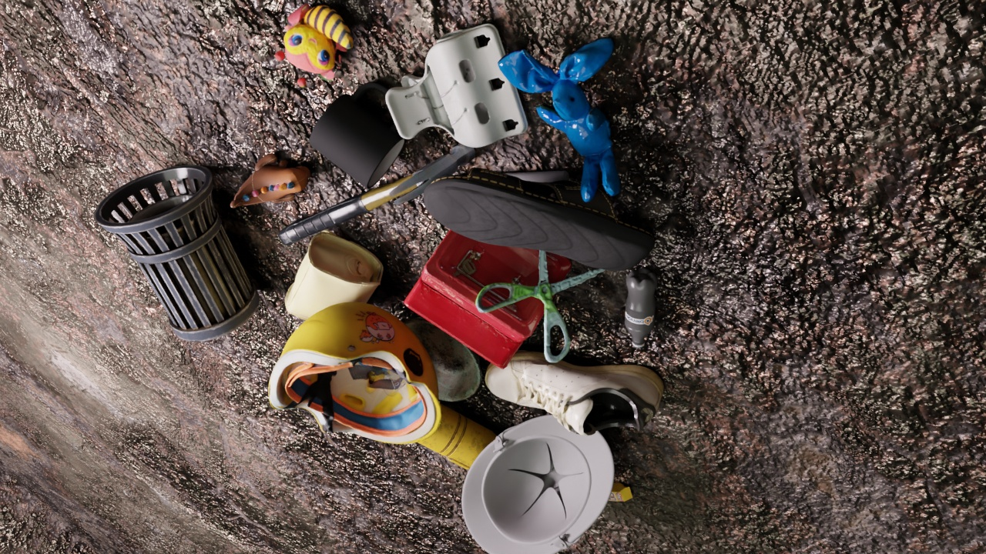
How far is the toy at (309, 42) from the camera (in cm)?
82.0
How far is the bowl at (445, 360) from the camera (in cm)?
105.3
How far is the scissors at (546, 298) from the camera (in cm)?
84.3
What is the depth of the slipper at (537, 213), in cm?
79.8
